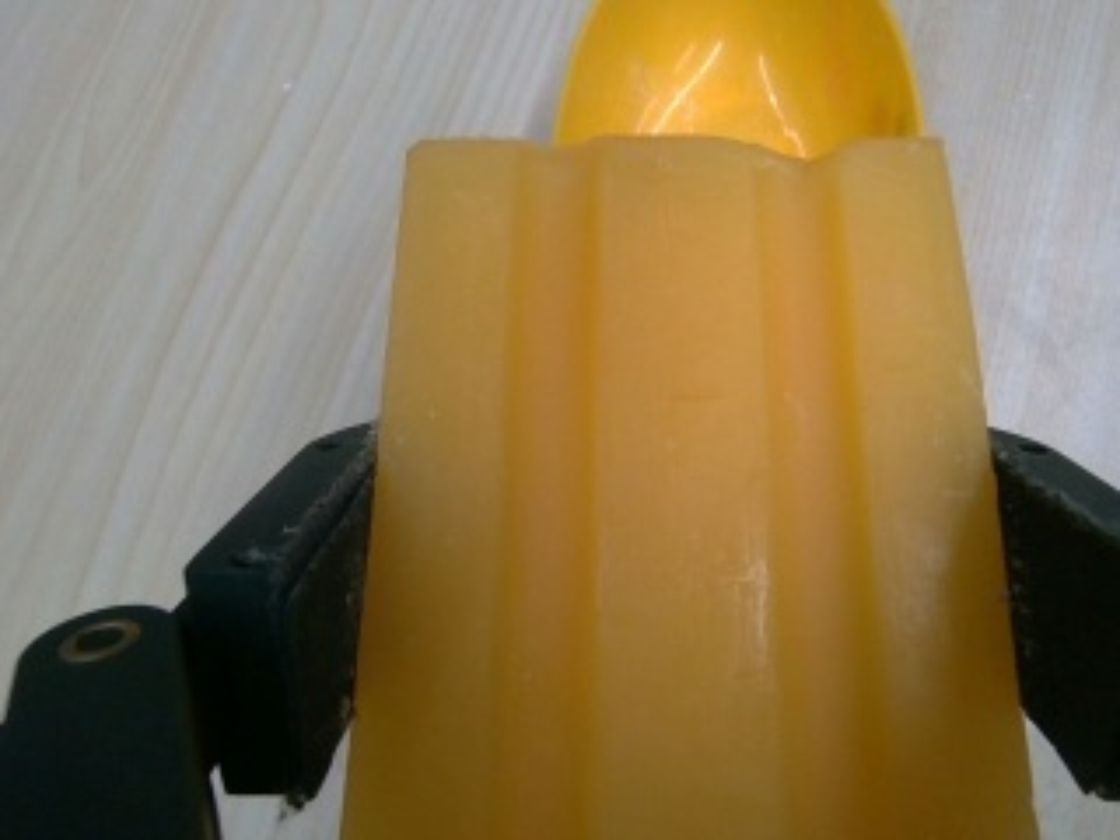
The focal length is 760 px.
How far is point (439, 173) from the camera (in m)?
0.089
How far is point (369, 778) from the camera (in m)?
0.074
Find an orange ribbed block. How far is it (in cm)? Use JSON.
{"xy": [687, 652], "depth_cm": 7.6}
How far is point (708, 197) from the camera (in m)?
0.086
